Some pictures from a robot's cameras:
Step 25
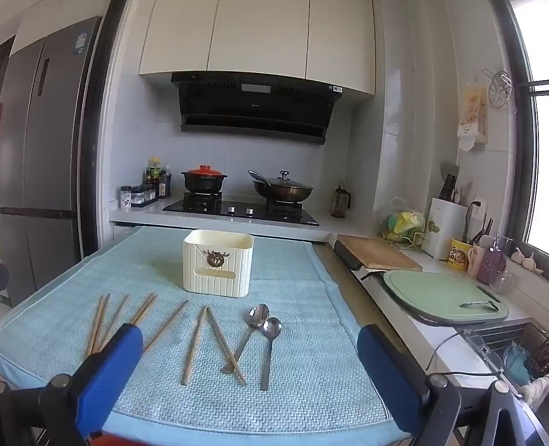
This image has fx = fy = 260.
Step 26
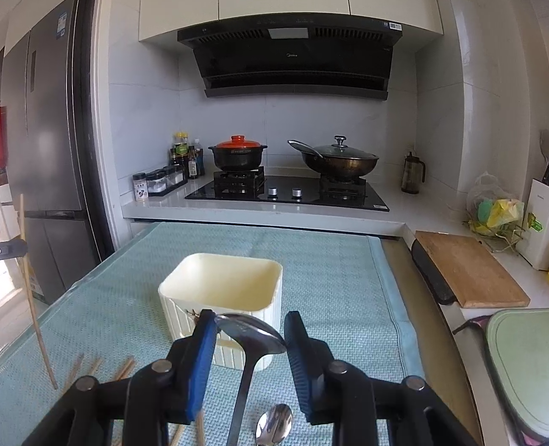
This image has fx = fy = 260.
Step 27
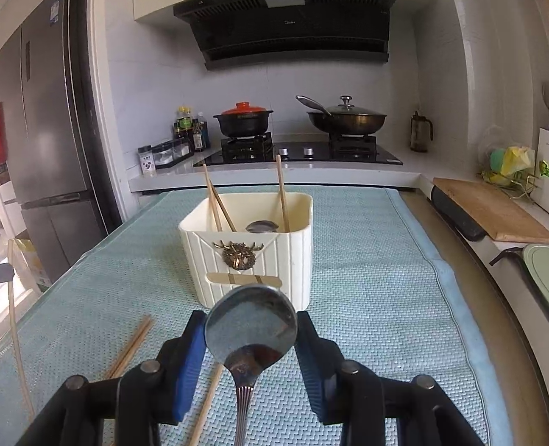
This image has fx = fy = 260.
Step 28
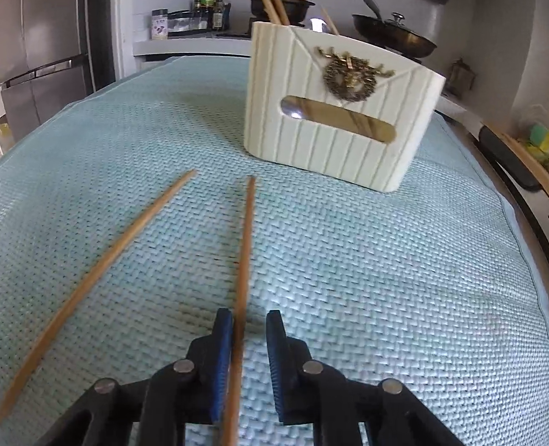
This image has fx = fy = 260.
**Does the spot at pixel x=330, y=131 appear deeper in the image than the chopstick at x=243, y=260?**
yes

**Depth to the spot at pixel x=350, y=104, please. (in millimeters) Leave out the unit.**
183

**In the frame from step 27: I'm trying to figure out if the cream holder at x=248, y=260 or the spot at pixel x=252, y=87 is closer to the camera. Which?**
cream holder at x=248, y=260

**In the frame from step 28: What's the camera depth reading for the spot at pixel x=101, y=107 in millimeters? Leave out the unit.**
315

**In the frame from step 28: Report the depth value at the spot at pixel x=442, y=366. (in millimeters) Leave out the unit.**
121

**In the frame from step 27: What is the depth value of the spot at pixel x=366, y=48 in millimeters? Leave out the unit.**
967

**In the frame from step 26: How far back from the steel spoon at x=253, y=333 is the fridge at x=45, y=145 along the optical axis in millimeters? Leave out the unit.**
699

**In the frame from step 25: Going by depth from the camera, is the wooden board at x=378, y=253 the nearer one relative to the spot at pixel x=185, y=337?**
no

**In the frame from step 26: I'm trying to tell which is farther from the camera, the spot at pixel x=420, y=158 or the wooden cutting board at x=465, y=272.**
spot at pixel x=420, y=158

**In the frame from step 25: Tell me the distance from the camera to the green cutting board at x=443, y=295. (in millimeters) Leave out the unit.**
551

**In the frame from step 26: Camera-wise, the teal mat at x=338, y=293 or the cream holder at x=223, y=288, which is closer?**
cream holder

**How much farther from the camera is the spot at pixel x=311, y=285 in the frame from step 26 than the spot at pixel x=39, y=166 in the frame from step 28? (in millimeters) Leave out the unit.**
355

